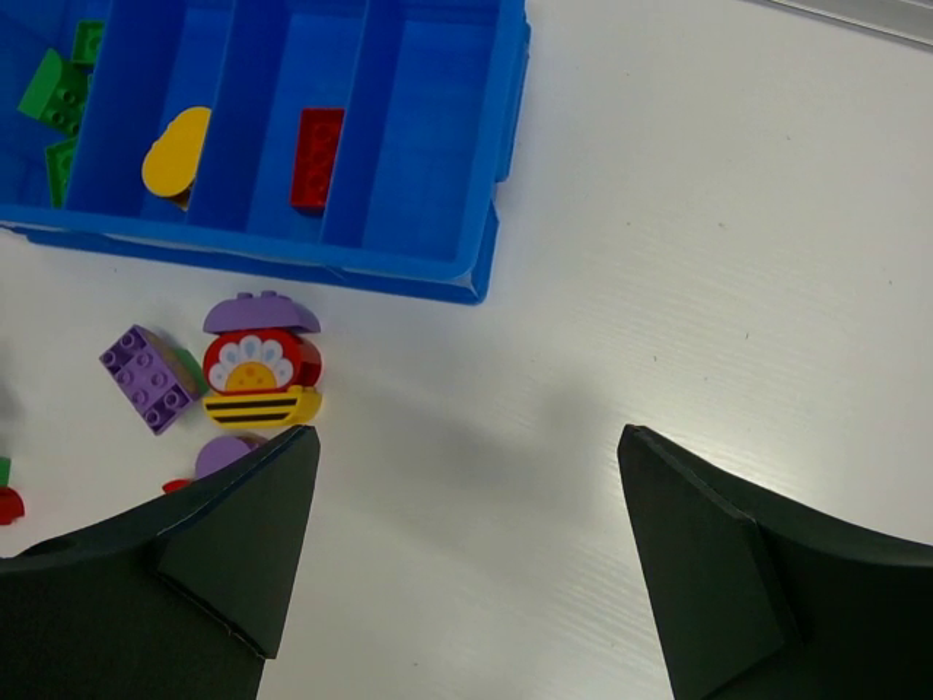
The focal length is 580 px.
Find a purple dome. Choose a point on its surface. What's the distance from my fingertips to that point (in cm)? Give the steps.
Where the fingertips would meet: at (466, 440), depth ≈ 14.9 cm
Purple dome: at (260, 311), depth ≈ 34.4 cm
Forward = object depth - fingertip depth = 34.4 - 14.9 = 19.5 cm
Right of the fingertips ≈ -12.8 cm
Down from the fingertips ≈ -4.9 cm
Total distance = √(forward² + right² + down²) = √(19.5² + (-12.8)² + (-4.9)²) = 23.8 cm
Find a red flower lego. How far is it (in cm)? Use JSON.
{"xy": [260, 362], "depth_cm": 34.0}
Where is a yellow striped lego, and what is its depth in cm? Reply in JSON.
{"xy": [260, 406], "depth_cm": 33.7}
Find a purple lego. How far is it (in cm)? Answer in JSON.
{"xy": [146, 376], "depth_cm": 34.3}
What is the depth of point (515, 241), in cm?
35.8
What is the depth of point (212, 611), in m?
0.089
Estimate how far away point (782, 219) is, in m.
0.338
